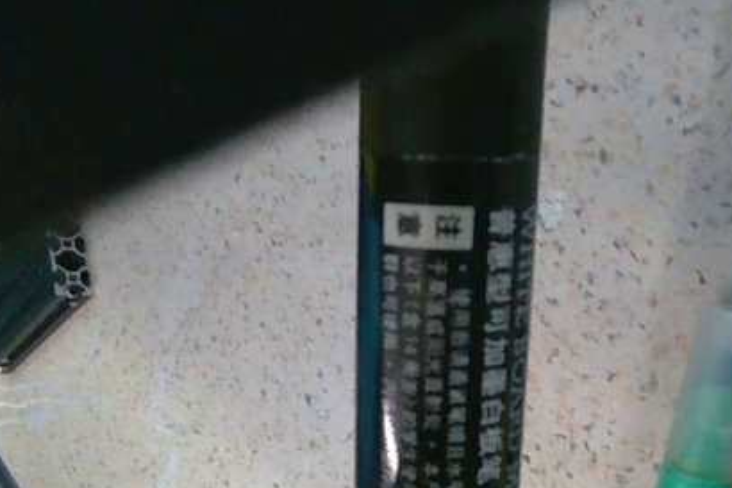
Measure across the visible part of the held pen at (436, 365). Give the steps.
Real size ≈ 1.5 cm
Opposite edges: (357, 361), (525, 371)
Size in pixels = sqrt((525 - 357)^2 + (371 - 361)^2) = 168 px
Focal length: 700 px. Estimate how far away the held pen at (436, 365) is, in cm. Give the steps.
Distance from the camera = focal length * real size / size in pixels = 700 * 1.5 / 168 = 6.2 cm
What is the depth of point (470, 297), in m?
0.058
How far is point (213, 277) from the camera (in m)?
0.298
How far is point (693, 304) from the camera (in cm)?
15.8
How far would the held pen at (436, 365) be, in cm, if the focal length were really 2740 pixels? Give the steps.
Distance from the camera = focal length * real size / size in pixels = 2740 * 1.5 / 168 = 24.5 cm
